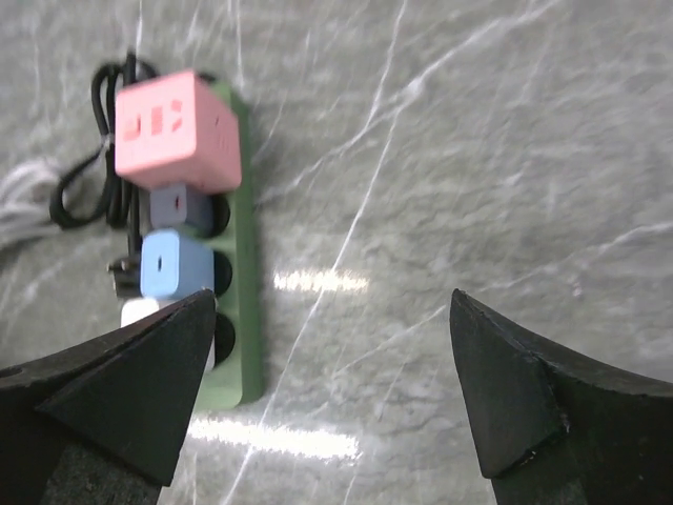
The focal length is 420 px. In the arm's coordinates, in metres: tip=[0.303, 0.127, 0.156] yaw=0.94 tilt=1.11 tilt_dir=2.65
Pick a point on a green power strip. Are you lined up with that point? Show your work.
Green power strip: at (235, 383)
Spot straight below the gripper: (396, 320)
Offset right in the picture ≈ -0.104 m
Offset up in the picture ≈ -0.042 m
Picture right, in the arm's axes = (cos(yaw), sin(yaw)) = (cos(0.94), sin(0.94)) = (0.590, 0.808)
Picture up, in the arm's axes = (-sin(yaw), cos(yaw)) = (-0.808, 0.590)
Move = offset right · picture right + offset up · picture up = -0.104 · (0.590, 0.808) + (-0.042) · (-0.808, 0.590) = (-0.027, -0.109) m
New position = tip + move = (0.303, 0.127) + (-0.027, -0.109) = (0.276, 0.018) m
Length of the move = √((-0.027)² + (-0.109)²) = 0.112 m
Lined up (within 0.02 m)? 0.112 ≥ 0.02, so no
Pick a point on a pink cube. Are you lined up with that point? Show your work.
Pink cube: at (176, 136)
Spot straight below the gripper: (396, 320)
Offset right in the picture ≈ -0.119 m
Offset up in the picture ≈ 0.109 m
Picture right, in the arm's axes = (cos(yaw), sin(yaw)) = (cos(0.94), sin(0.94)) = (0.590, 0.808)
Picture up, in the arm's axes = (-sin(yaw), cos(yaw)) = (-0.808, 0.590)
Move = offset right · picture right + offset up · picture up = -0.119 · (0.590, 0.808) + 0.109 · (-0.808, 0.590) = (-0.158, -0.032) m
New position = tip + move = (0.303, 0.127) + (-0.158, -0.032) = (0.145, 0.095) m
Length of the move = √((-0.158)² + (-0.032)²) = 0.161 m
Lined up (within 0.02 m)? 0.161 ≥ 0.02, so no
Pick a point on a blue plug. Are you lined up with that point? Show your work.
Blue plug: at (176, 263)
Spot straight below the gripper: (396, 320)
Offset right in the picture ≈ -0.124 m
Offset up in the picture ≈ 0.032 m
Picture right, in the arm's axes = (cos(yaw), sin(yaw)) = (cos(0.94), sin(0.94)) = (0.590, 0.808)
Picture up, in the arm's axes = (-sin(yaw), cos(yaw)) = (-0.808, 0.590)
Move = offset right · picture right + offset up · picture up = -0.124 · (0.590, 0.808) + 0.032 · (-0.808, 0.590) = (-0.099, -0.081) m
New position = tip + move = (0.303, 0.127) + (-0.099, -0.081) = (0.204, 0.046) m
Length of the move = √((-0.099)² + (-0.081)²) = 0.128 m
Lined up (within 0.02 m)? 0.128 ≥ 0.02, so no
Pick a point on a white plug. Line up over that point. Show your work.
White plug: at (131, 309)
Spot straight below the gripper: (396, 320)
Offset right in the picture ≈ -0.137 m
Offset up in the picture ≈ 0.003 m
Picture right, in the arm's axes = (cos(yaw), sin(yaw)) = (cos(0.94), sin(0.94)) = (0.590, 0.808)
Picture up, in the arm's axes = (-sin(yaw), cos(yaw)) = (-0.808, 0.590)
Move = offset right · picture right + offset up · picture up = -0.137 · (0.590, 0.808) + 0.003 · (-0.808, 0.590) = (-0.083, -0.109) m
New position = tip + move = (0.303, 0.127) + (-0.083, -0.109) = (0.220, 0.018) m
Length of the move = √((-0.083)² + (-0.109)²) = 0.137 m
Lined up before the move (within 0.02 m)? 0.137 ≥ 0.02, so no
